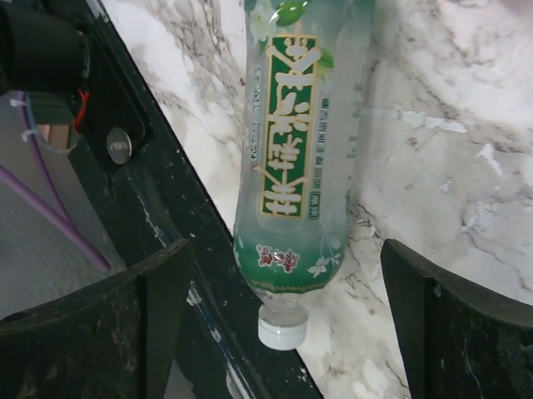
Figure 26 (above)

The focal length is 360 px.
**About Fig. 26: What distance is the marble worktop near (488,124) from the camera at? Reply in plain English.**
Along the camera's viewing axis, the marble worktop near (488,124) is 173 mm out.

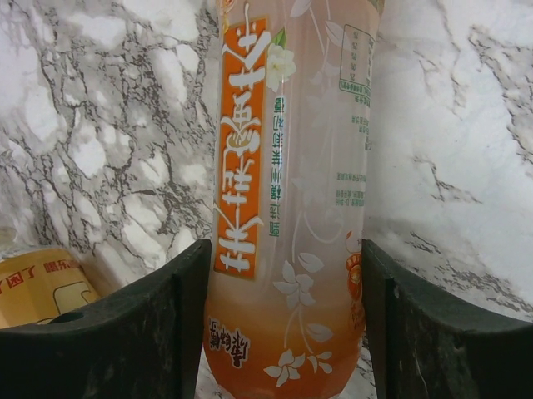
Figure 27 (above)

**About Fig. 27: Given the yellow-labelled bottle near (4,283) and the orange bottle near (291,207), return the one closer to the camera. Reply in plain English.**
Checking the yellow-labelled bottle near (4,283) against the orange bottle near (291,207), the one with less depth is the orange bottle.

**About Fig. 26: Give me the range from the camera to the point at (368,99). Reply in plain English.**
The point at (368,99) lies at roughly 204 mm from the camera.

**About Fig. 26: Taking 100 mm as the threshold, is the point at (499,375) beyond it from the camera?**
No.

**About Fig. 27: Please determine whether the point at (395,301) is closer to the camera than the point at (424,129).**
Yes.

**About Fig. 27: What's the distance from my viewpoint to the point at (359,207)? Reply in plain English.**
The point at (359,207) sits 123 mm from the camera.

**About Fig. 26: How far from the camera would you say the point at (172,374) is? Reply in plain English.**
The point at (172,374) appears at a camera distance of 341 mm.

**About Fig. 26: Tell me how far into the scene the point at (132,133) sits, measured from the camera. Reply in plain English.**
The distance between the lens and the point at (132,133) is 305 mm.

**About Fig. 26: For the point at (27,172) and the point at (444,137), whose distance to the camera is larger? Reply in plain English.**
When the point at (27,172) and the point at (444,137) are compared by camera distance, the farther is the point at (27,172).

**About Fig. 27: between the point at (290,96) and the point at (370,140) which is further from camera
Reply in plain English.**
Of the point at (290,96) and the point at (370,140), the one farther from the camera is the point at (370,140).

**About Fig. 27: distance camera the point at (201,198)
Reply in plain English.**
The point at (201,198) has a depth from the camera of 193 mm.

